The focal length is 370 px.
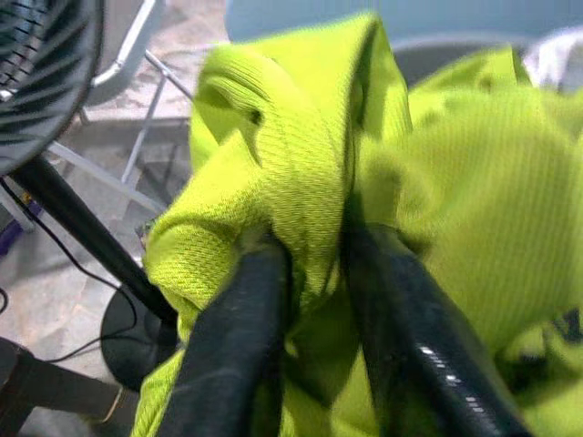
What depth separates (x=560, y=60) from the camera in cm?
25.4

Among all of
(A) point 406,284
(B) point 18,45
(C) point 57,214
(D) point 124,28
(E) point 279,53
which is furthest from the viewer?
(D) point 124,28

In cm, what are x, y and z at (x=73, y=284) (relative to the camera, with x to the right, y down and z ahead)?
(-52.5, 15.7, 87.9)

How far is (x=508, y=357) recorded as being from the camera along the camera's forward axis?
0.085 metres

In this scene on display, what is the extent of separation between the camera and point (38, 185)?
411 millimetres

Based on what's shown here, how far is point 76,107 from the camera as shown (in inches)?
10.34

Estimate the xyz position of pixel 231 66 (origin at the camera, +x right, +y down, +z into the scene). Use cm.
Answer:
(-1.5, -3.8, 9.2)

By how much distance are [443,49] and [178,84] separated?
3.142 feet

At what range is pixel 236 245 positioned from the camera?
0.086m

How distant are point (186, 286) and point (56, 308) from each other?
936 millimetres

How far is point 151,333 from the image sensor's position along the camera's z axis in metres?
0.739

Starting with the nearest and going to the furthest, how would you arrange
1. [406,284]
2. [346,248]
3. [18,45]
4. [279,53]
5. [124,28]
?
1. [406,284]
2. [346,248]
3. [279,53]
4. [18,45]
5. [124,28]

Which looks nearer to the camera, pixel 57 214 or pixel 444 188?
pixel 444 188

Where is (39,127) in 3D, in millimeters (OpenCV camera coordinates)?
(-176, -64, 255)

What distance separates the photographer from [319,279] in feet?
0.273

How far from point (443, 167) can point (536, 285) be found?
0.103 feet

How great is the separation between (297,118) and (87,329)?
91.0cm

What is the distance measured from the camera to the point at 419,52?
0.313 meters

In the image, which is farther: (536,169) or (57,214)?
(57,214)

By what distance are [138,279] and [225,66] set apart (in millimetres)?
592

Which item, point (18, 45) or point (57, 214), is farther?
point (57, 214)

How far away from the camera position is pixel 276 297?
0.214 feet

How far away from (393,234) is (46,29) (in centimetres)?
27.2
